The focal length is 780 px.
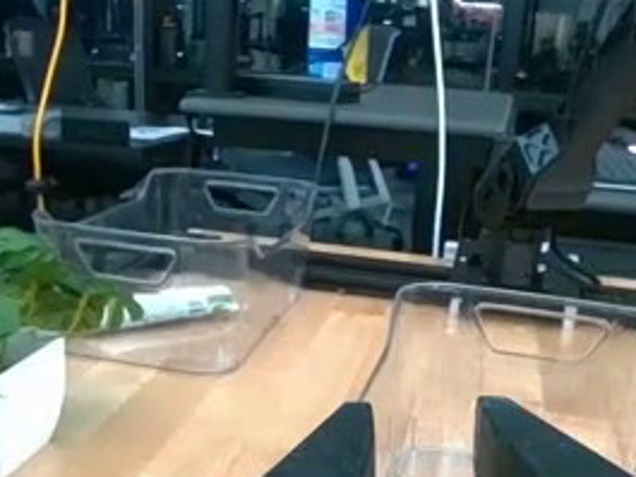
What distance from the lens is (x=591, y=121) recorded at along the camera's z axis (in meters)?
0.634

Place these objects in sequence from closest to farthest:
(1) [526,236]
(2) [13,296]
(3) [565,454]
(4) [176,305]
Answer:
1. (3) [565,454]
2. (2) [13,296]
3. (4) [176,305]
4. (1) [526,236]

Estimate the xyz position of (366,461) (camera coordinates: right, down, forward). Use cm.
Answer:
(0.5, 2.4, 8.2)

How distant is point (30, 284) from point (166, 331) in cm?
15.3

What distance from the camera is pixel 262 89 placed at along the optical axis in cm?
124.3

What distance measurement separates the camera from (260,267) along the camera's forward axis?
0.611 m

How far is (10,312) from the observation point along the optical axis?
0.394 meters

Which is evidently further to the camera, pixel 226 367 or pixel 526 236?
pixel 526 236

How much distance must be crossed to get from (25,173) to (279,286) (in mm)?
1751

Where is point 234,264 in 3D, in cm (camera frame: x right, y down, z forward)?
(-6.1, 2.0, 56.8)

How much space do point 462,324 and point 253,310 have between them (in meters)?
0.182

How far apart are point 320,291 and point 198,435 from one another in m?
0.331

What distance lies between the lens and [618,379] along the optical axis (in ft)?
1.672

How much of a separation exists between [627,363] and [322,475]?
47.6 cm

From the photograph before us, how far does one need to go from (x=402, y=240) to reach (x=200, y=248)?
0.615m

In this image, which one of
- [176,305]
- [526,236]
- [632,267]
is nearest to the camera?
[176,305]

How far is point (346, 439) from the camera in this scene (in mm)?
88

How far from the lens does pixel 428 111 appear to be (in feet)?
3.747

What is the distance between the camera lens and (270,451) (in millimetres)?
476

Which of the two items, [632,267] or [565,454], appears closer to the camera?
[565,454]

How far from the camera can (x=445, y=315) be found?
51.6 centimetres

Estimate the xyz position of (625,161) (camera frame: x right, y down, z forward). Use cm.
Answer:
(50.1, -12.4, 126.6)

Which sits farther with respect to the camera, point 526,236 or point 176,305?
point 526,236
